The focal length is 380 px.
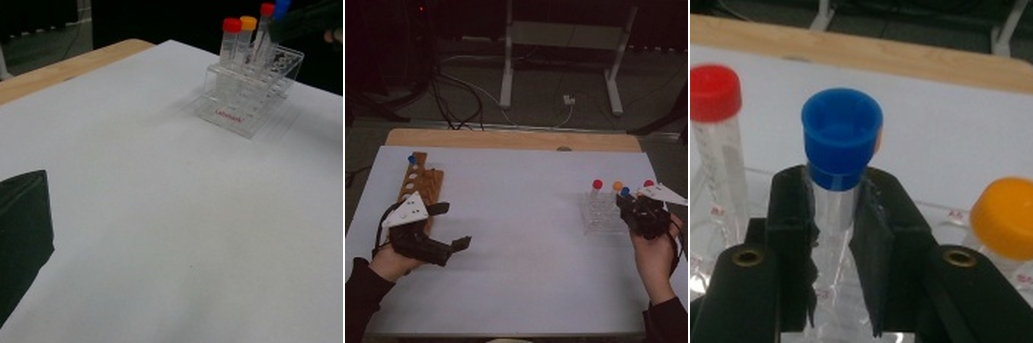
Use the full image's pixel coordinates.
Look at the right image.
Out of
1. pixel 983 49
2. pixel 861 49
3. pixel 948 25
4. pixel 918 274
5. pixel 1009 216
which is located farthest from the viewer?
pixel 948 25

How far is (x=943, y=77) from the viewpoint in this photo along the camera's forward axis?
0.399 meters

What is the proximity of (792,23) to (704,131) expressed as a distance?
166.4 centimetres

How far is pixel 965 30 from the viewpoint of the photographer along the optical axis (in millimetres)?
1750

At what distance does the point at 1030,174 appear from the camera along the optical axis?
0.962 ft

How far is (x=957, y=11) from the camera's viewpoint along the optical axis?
185.1 centimetres

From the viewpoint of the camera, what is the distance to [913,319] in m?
0.081

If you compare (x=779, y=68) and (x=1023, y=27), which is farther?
(x=1023, y=27)

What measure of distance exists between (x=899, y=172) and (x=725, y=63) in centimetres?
19.5

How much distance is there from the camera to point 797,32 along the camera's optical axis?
0.429m

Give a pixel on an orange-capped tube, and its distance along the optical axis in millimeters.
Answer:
(1016, 223), 102 millimeters

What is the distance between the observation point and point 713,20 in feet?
1.404

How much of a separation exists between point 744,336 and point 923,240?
0.039m

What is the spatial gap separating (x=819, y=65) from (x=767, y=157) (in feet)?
0.421

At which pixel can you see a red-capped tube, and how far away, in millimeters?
(713,128), 120 millimeters

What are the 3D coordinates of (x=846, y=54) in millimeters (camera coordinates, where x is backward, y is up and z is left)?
(-409, 124, 18)

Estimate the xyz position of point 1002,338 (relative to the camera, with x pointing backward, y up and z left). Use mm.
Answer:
(-53, -22, -18)

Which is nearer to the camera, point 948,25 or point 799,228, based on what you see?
point 799,228

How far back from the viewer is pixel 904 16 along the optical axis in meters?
1.779
